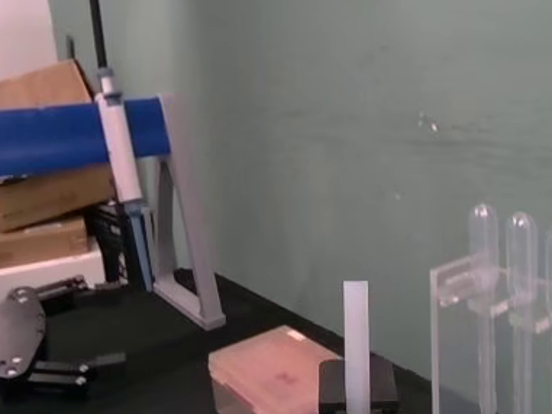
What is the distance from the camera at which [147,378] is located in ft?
1.93

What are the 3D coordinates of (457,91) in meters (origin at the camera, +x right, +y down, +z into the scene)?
(0.244, -0.155, 0.746)

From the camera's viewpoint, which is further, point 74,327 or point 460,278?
point 74,327

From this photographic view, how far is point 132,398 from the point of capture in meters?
0.56

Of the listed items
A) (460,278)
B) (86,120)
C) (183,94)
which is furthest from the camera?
(183,94)

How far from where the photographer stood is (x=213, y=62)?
1.29 m

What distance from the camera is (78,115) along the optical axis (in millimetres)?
623

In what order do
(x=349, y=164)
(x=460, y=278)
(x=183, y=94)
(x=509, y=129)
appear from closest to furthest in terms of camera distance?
(x=460, y=278)
(x=509, y=129)
(x=349, y=164)
(x=183, y=94)

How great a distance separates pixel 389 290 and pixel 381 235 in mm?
94

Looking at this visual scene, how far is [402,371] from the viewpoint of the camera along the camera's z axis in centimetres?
55.0

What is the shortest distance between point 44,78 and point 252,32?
0.88 m

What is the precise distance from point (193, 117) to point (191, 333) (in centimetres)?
84.4

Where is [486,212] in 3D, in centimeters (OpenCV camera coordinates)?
(10.0, 0.2, 26.6)

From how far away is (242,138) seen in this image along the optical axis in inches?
49.07

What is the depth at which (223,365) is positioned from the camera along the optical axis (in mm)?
491

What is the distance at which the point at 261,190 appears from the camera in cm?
122.6

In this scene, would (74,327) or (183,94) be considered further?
(183,94)

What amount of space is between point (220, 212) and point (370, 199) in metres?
0.55

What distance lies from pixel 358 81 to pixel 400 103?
0.10m

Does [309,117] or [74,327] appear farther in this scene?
[309,117]

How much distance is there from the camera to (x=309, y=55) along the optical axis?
1.00 metres

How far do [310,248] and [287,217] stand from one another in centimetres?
8.8

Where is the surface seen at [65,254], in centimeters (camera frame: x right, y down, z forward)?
(-61.9, 13.7, 174.8)
